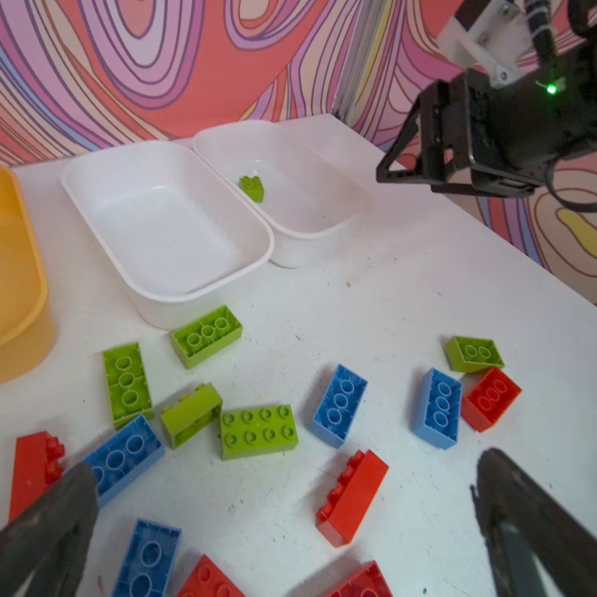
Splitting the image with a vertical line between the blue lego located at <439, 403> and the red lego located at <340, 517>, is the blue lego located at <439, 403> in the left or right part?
Right

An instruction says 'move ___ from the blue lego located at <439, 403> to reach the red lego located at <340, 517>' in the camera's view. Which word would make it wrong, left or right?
Right

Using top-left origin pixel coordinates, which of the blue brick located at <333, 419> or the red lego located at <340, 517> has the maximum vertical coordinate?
The red lego

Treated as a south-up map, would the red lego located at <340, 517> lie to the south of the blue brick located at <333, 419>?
No

